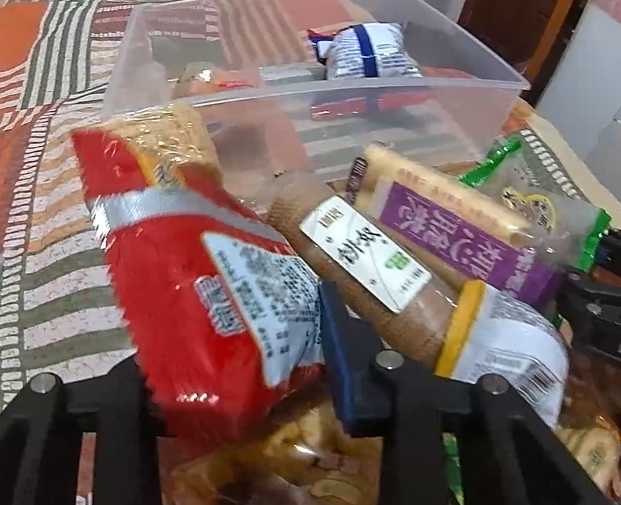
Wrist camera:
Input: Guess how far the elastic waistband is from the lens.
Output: no elastic waistband visible
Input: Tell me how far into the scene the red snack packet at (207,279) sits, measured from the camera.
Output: approx. 0.08m
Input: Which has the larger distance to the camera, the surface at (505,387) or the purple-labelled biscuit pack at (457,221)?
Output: the purple-labelled biscuit pack at (457,221)
